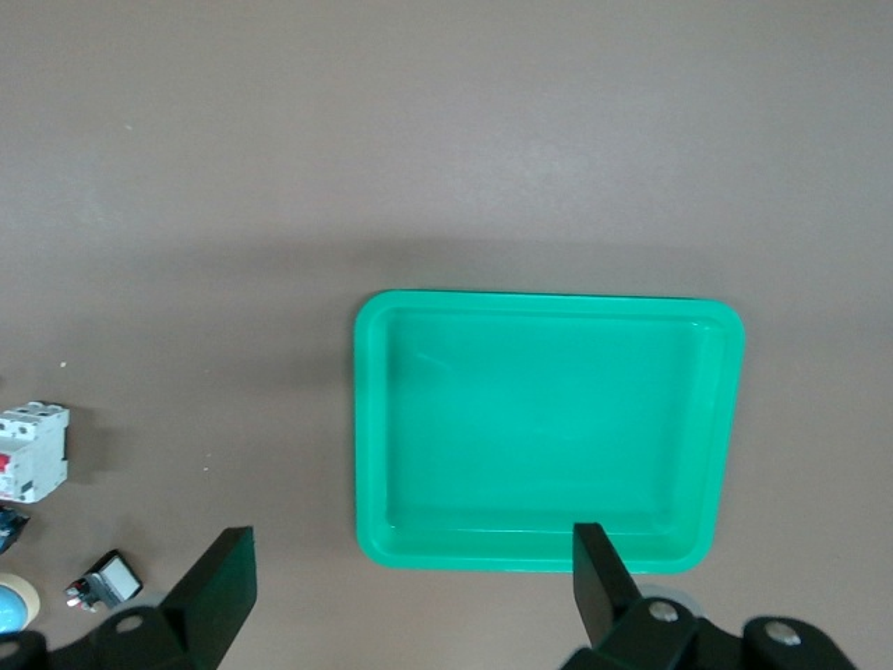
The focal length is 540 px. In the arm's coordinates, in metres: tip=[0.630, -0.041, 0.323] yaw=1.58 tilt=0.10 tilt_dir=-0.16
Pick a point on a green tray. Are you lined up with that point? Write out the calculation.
Green tray: pixel (519, 415)
Going straight down, the gripper lands at: (439, 326)
Gap right in the image ≈ 0.072 m
Gap up in the image ≈ -0.086 m
Image right, in the arm's axes = (cos(yaw), sin(yaw)) = (cos(1.58), sin(1.58)) = (-0.009, 1.000)
Image up, in the arm's axes = (-sin(yaw), cos(yaw)) = (-1.000, -0.009)
Move = gap right × image right + gap up × image up = 0.072 × (-0.009, 1.000) + (-0.086) × (-1.000, -0.009) = (0.085, 0.073) m
New position = tip + move = (0.630, -0.041) + (0.085, 0.073) = (0.715, 0.032) m
Distance to move = √(0.085² + 0.073²) = 0.112 m
Lined up (within 0.02 m)? 0.112 ≥ 0.02, so no
